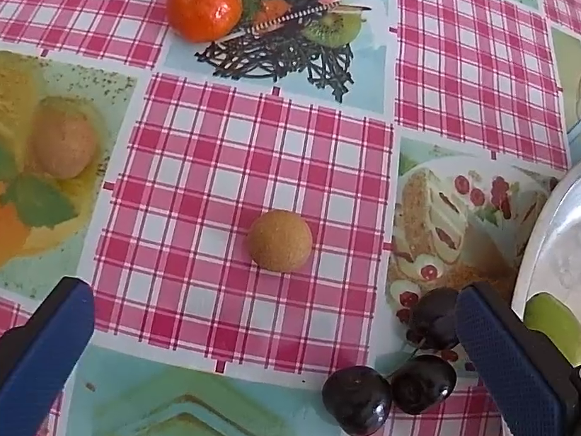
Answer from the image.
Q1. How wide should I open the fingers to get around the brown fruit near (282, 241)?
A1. Approximately 1.0 inches.

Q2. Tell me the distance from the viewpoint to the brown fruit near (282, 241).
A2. Approximately 6.5 inches.

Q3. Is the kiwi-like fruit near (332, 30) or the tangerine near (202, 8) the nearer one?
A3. The tangerine.

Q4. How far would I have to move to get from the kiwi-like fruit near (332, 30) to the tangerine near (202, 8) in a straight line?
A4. Approximately 3.0 inches.

